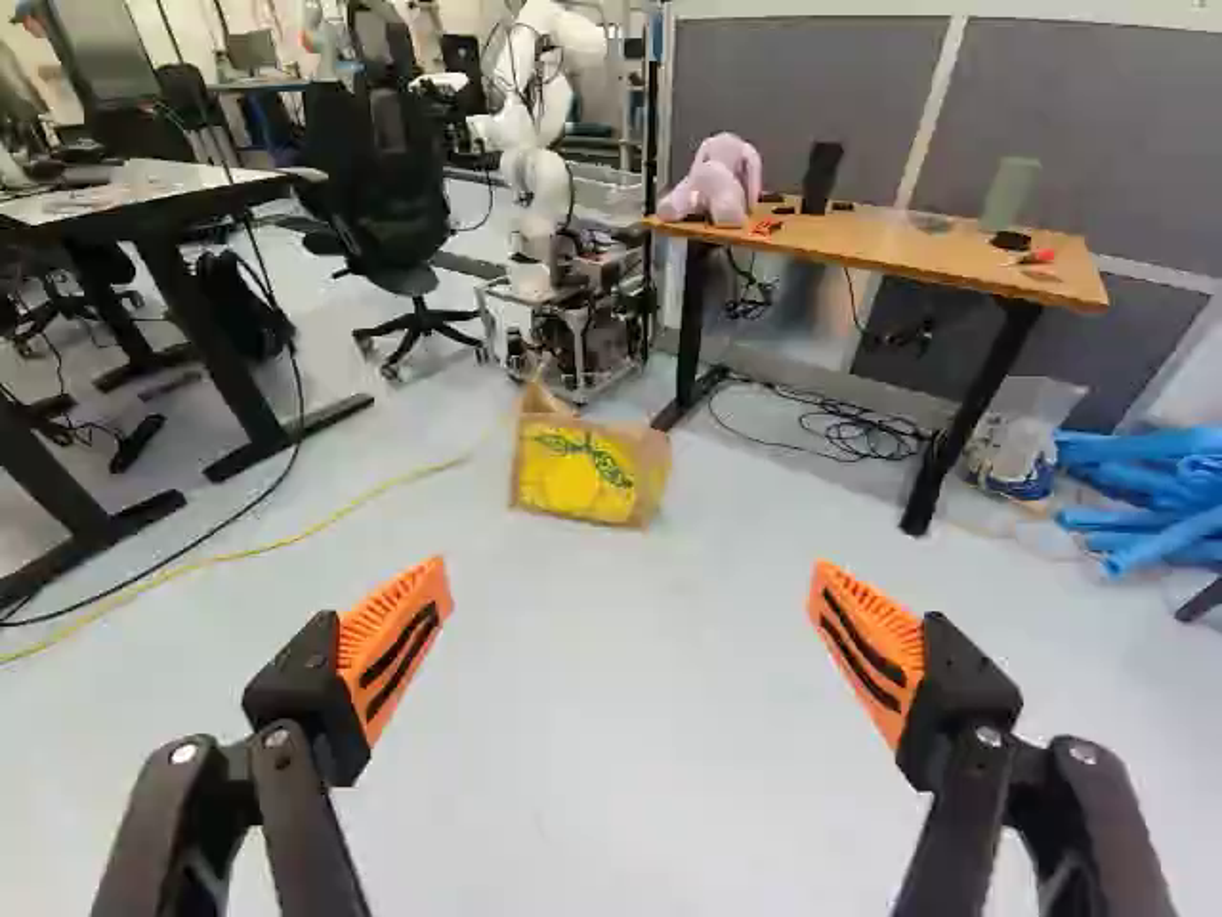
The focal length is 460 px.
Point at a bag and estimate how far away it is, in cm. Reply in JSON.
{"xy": [587, 474], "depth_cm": 128.7}
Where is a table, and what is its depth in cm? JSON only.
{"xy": [890, 241], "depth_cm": 110.6}
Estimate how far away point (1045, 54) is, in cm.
107.3
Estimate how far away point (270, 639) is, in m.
1.06
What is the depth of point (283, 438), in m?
1.58
